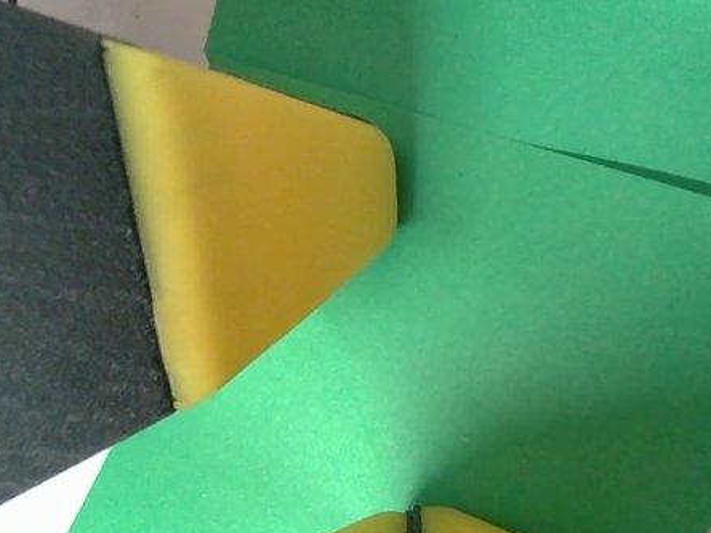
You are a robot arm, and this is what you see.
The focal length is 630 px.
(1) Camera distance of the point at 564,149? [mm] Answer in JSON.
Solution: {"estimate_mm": 76}
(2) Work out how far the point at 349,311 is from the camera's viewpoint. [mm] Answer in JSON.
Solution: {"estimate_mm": 97}
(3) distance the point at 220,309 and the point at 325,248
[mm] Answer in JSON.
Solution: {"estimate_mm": 17}
